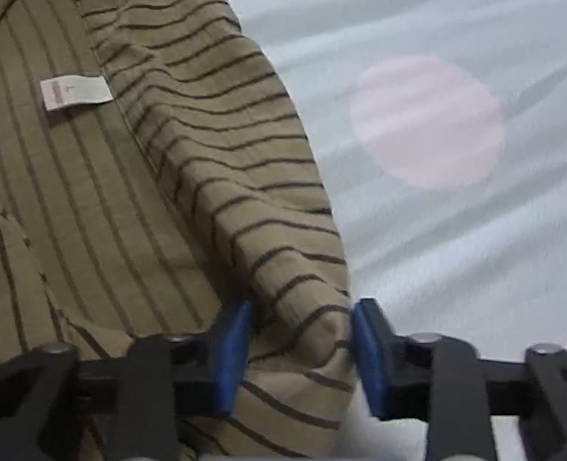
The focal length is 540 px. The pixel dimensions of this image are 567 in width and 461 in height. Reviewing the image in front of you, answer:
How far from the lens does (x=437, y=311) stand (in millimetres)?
193

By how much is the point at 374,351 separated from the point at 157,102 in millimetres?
130

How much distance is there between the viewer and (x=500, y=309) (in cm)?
19.6

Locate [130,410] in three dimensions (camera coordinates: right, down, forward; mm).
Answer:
(-21, 25, 73)

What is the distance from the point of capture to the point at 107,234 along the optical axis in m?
0.18

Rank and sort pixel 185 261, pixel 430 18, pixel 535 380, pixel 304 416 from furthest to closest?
pixel 430 18
pixel 185 261
pixel 304 416
pixel 535 380

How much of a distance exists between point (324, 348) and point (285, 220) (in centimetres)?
3.8

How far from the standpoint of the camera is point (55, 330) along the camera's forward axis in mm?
151

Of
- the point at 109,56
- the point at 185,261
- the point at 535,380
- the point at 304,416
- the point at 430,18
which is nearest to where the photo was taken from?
the point at 535,380

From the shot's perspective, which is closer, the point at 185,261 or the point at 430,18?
the point at 185,261

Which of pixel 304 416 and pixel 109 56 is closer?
pixel 304 416

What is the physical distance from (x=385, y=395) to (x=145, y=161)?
13.3 cm

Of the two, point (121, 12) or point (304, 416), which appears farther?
point (121, 12)

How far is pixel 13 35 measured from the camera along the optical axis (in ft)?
0.70

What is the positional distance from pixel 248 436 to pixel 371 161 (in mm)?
121

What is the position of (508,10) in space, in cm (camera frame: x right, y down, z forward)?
(12.1, -11.6, 26.4)

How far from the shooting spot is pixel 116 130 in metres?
0.20

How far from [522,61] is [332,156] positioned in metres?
0.12

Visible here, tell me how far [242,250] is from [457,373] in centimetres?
7.9

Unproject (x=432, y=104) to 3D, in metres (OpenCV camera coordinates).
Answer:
(0.065, -0.054, 0.230)

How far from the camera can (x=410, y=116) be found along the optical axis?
226 mm

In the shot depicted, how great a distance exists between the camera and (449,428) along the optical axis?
0.224 feet

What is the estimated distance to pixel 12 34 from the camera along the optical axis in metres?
0.21
